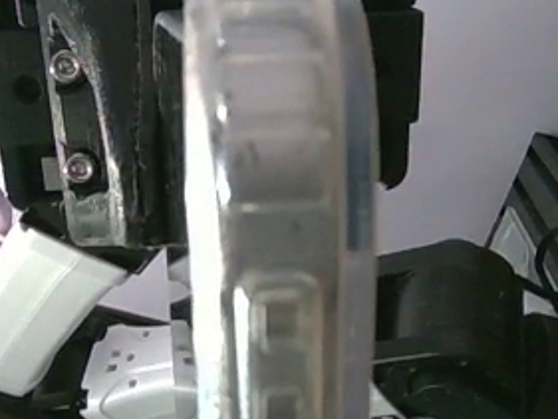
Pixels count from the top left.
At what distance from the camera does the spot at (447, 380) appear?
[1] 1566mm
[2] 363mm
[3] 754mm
2

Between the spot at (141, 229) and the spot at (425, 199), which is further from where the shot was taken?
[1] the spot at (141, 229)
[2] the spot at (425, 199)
2

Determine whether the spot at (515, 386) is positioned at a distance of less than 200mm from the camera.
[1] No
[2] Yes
1

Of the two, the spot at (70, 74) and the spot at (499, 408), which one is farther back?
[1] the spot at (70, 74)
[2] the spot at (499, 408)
2

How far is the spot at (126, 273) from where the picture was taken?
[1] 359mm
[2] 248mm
1

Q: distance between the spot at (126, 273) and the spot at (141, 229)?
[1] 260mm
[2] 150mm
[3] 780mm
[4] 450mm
1

